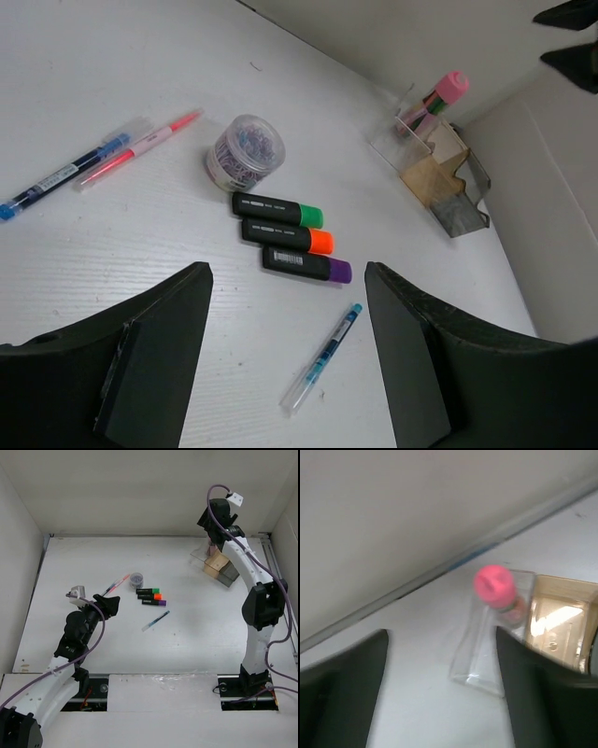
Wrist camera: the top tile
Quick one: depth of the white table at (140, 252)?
10.9 inches
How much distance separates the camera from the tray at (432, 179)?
22.4 inches
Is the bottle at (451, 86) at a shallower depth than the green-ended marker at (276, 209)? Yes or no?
no
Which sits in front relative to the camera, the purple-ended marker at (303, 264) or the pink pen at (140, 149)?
the pink pen
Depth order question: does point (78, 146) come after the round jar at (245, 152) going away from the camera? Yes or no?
no
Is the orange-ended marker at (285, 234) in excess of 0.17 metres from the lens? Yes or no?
yes
